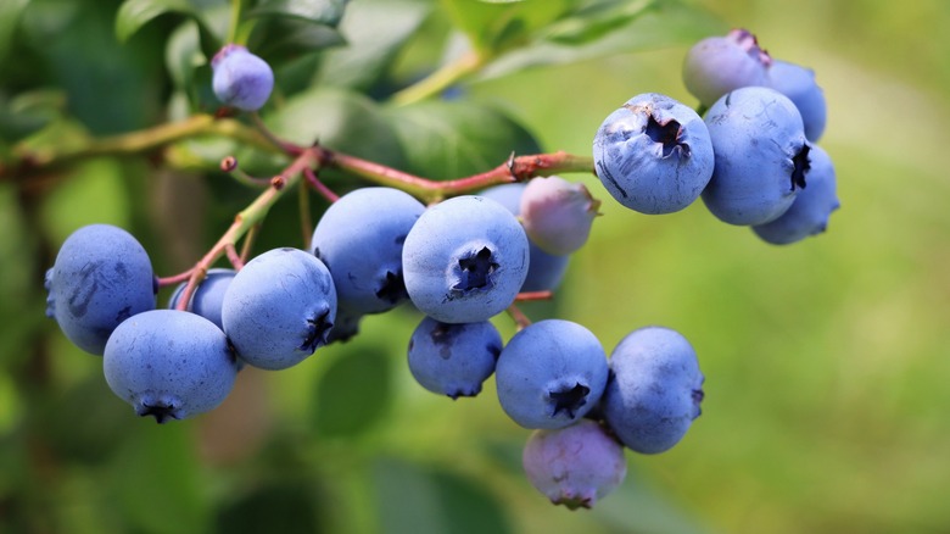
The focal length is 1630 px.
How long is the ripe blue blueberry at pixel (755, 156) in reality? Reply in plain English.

It comes to about 1.6cm.

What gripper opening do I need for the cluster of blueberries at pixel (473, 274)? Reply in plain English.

roughly 8.8cm

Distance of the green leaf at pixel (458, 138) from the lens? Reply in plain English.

Close to 23.1cm.

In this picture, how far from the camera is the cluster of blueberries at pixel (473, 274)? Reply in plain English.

It's about 18.0cm away.

